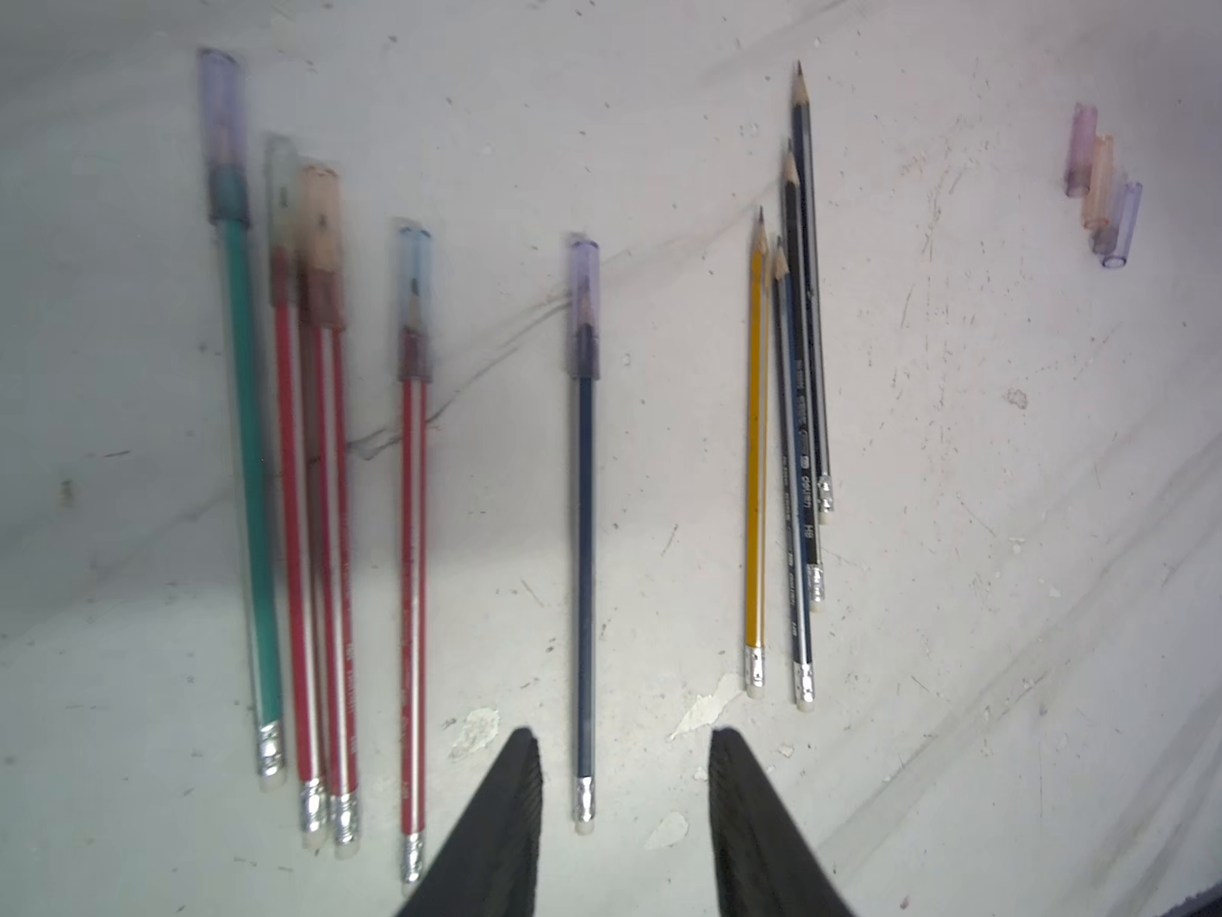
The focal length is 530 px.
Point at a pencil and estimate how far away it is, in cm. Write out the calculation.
Location: (221, 108)
Edges: (217, 51), (269, 788)
Apparent size = sqrt((269 - 217)^2 + (788 - 51)^2) = 739 px
Physical size: about 21.1 cm
Depth = focal length * physical size / apparent size = 530 * 21.1 / 739 = 15.1 cm
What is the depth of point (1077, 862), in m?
0.279
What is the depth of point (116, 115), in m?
0.152
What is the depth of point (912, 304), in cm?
25.1
